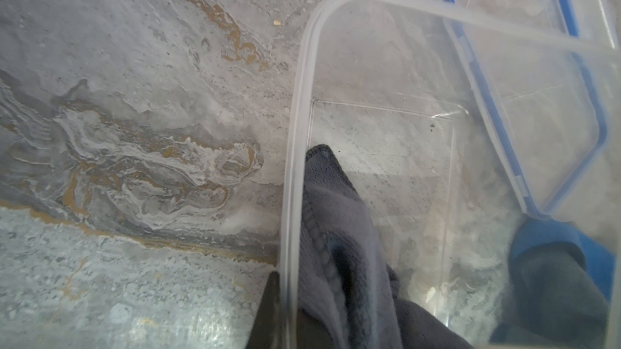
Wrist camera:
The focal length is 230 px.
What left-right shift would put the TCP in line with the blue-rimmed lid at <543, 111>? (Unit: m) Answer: right by 0.251 m
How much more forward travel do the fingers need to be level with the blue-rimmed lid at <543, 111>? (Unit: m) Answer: 0.159 m
